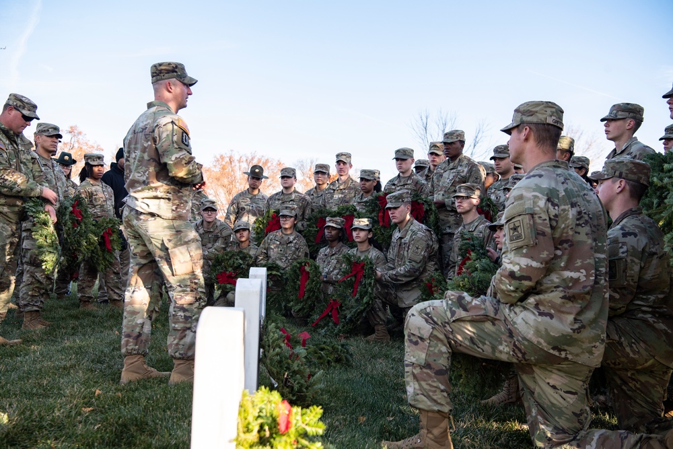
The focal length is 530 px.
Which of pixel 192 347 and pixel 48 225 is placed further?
pixel 48 225

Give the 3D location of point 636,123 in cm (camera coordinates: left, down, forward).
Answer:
(-366, -123, 645)

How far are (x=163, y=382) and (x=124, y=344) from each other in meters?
0.52

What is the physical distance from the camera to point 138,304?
513cm

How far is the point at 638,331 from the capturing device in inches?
159

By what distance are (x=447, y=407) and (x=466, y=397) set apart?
66.0 inches

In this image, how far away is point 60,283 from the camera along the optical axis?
10.3 metres

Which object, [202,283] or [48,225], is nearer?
[202,283]

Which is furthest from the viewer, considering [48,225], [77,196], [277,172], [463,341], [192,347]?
[277,172]

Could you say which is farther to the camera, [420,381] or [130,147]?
[130,147]

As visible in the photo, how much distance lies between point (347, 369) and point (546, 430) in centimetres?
302

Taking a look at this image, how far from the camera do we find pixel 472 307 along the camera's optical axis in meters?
3.73

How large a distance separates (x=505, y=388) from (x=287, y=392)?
2225mm

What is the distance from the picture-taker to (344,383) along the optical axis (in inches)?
219

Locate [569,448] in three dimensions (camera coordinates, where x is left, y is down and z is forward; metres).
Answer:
(-1.49, 1.43, 3.38)

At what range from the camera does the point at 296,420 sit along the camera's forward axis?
2.42 meters

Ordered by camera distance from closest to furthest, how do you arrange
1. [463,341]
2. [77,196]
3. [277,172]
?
1. [463,341]
2. [77,196]
3. [277,172]

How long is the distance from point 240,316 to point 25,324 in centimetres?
655

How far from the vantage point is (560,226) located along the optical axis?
3504 millimetres

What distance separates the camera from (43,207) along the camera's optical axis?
712cm

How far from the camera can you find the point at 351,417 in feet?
15.1

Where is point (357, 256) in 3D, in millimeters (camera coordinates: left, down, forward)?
(-319, 492, 8227)

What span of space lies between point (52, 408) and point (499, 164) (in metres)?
6.92
